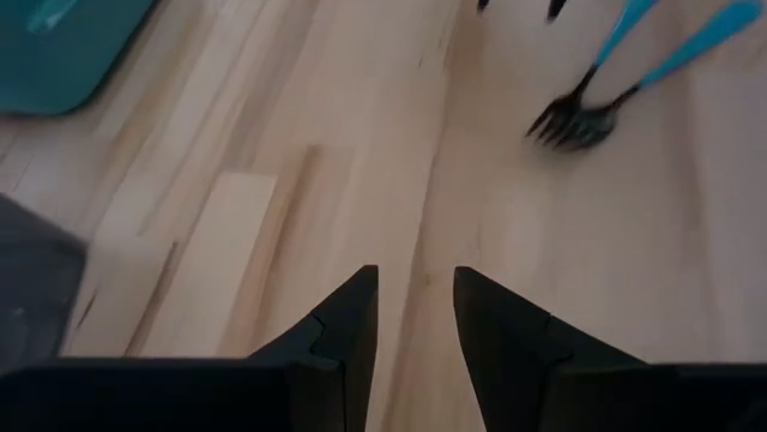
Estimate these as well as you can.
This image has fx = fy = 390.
If the camera swivels sideways, in which direction, right or left, does the teal bin @ 65,36 get centred before it is lost? -> left
If grasping right here misses the fork @ 579,126, was the gripper too far to the left or right in the camera view? -> left
Moving the teal bin @ 65,36 away from the photo's centre by pushing: which side is the pusher on, right or left? -> right
